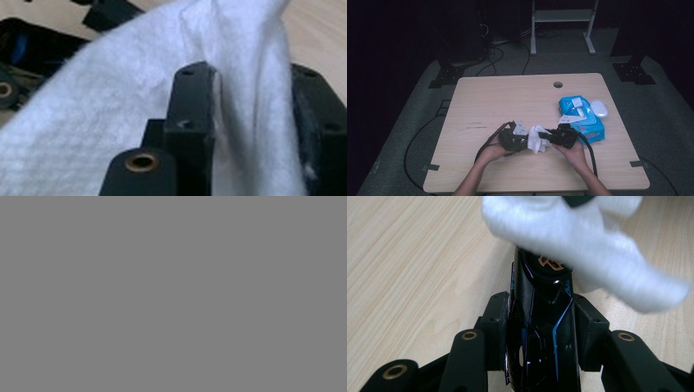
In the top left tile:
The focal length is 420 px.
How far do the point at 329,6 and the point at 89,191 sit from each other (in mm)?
161

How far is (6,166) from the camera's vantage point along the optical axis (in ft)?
0.364

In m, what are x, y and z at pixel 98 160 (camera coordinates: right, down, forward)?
(-0.021, 0.017, 0.120)

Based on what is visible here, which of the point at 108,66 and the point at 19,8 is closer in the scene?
the point at 108,66

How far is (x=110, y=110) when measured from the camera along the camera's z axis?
117mm

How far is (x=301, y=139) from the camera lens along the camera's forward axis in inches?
3.20

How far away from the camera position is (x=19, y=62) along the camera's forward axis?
0.567ft

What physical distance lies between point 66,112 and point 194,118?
0.051 meters

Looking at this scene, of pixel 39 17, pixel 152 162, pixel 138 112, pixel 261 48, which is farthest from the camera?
pixel 39 17

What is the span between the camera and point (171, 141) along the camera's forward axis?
73 mm

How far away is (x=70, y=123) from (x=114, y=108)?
0.012 metres

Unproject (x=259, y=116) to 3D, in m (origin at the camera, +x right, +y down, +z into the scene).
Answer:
(0.018, 0.004, 0.087)

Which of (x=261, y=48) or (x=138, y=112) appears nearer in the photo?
(x=261, y=48)

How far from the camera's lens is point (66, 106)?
0.378ft

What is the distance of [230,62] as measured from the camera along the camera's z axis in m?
0.096

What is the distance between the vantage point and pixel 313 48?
20.3 centimetres

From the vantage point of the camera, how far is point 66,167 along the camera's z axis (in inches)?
4.59

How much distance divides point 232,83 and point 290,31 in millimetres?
135

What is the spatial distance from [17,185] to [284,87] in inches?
2.92

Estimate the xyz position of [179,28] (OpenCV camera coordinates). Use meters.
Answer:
(0.002, -0.019, 0.113)

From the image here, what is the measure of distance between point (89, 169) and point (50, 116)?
1.9 cm

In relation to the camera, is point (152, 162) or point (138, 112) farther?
point (138, 112)

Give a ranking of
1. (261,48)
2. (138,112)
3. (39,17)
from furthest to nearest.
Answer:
(39,17), (138,112), (261,48)
